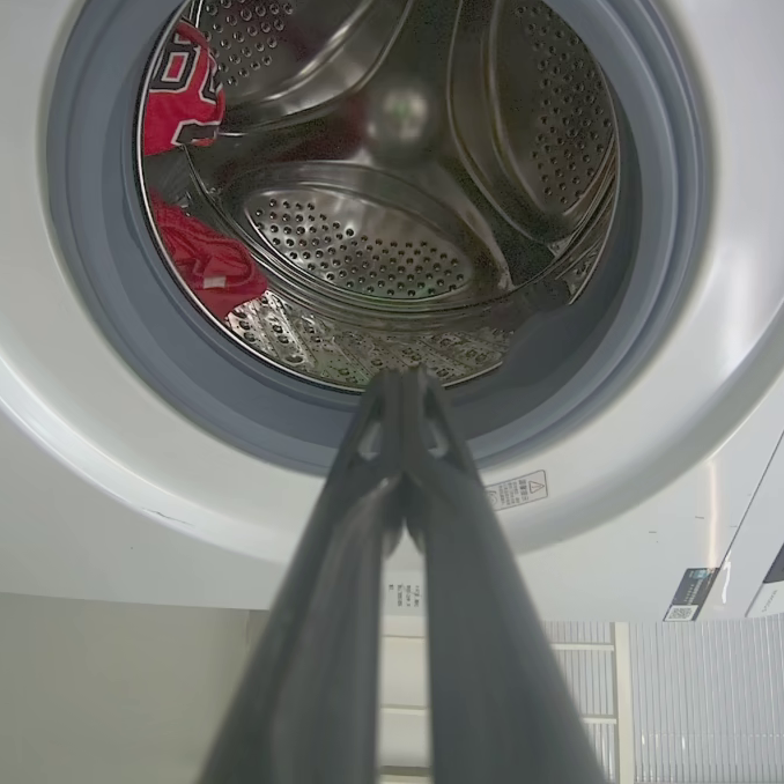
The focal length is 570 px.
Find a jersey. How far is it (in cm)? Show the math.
Position in the image: (177, 90)
Edge pixels: (180, 145), (189, 25)
Size in the image = √((189 − 180)² + (145 − 25)²) = 120 px
True size ≈ 8.1 cm
Depth = focal length × true size / size in the image = 570 × 8.1 / 120 = 38.5 cm
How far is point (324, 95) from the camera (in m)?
0.62
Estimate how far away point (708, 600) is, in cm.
42.9
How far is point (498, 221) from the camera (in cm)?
68.1
